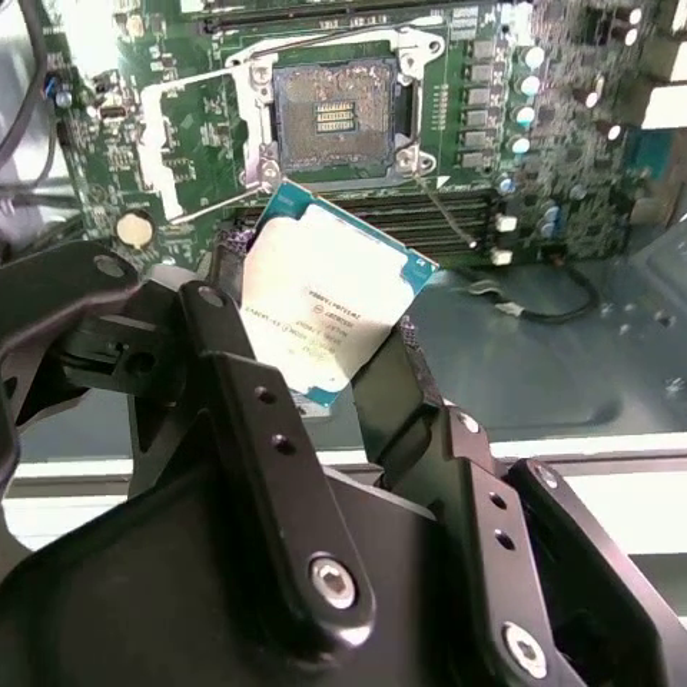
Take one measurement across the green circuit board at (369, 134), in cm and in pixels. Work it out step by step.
True size ≈ 29.0 cm
Edges: (62, 134), (631, 134)
Size in pixels = 631 - 62 = 569 px
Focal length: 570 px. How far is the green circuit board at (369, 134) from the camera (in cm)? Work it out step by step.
Distance from the camera = focal length · true size / size in pixels = 570 · 29.0 / 569 = 29.1 cm
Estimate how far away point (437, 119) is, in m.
0.28
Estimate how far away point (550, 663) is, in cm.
6.8
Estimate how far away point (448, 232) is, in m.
0.32
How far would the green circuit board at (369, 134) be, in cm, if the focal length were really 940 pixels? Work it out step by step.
Distance from the camera = focal length · true size / size in pixels = 940 · 29.0 / 569 = 47.9 cm
